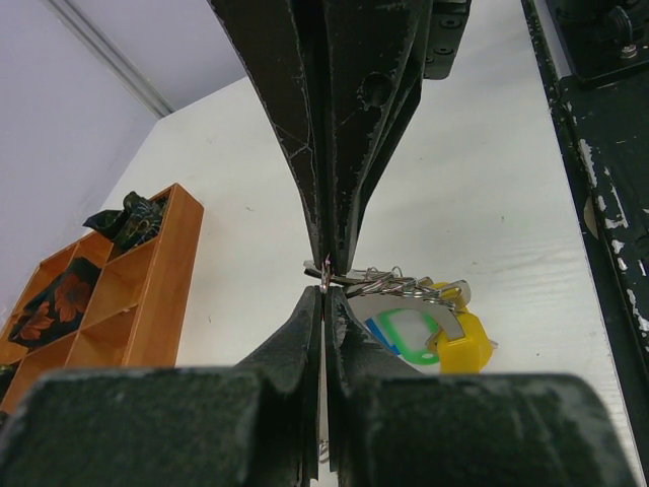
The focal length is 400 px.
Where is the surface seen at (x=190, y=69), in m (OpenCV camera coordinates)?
(-0.285, -0.351, 0.796)

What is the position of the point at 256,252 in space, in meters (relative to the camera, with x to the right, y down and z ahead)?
(-0.074, 0.009, 0.395)

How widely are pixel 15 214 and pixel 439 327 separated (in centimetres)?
69.9

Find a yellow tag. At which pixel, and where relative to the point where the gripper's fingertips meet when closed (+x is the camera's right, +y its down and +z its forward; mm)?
(465, 344), offset (57, 22, 11)

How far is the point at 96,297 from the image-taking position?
0.41 metres

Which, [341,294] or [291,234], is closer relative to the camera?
[341,294]

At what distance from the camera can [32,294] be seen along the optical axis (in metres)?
0.51

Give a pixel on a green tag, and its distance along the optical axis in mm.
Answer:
[411, 338], 168 mm

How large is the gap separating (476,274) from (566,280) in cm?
5.2

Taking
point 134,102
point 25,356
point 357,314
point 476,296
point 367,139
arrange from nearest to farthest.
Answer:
point 367,139 → point 357,314 → point 476,296 → point 25,356 → point 134,102

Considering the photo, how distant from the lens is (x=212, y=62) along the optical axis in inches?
30.55

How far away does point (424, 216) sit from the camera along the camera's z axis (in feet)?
1.02

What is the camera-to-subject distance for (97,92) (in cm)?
75.7

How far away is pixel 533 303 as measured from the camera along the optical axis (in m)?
0.23

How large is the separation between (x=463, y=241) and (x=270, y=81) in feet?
0.70

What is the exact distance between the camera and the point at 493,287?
249 mm

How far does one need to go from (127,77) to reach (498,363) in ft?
2.88

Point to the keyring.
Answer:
[401,283]

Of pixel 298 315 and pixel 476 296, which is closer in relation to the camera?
pixel 298 315

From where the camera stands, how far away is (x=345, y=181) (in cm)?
11.9
